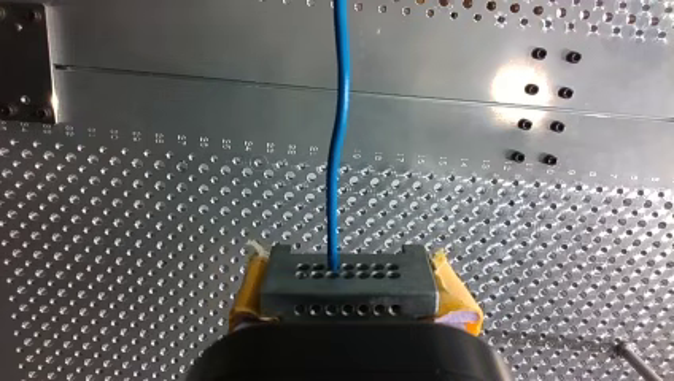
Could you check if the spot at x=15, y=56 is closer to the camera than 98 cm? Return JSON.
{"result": true}
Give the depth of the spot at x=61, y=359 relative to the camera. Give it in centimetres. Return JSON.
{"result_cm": 50}
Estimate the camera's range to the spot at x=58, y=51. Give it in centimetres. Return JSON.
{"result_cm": 41}
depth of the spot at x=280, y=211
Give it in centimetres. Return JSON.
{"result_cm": 46}
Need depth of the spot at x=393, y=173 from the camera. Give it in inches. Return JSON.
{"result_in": 18}
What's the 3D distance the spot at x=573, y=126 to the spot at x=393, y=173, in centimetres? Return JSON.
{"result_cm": 17}
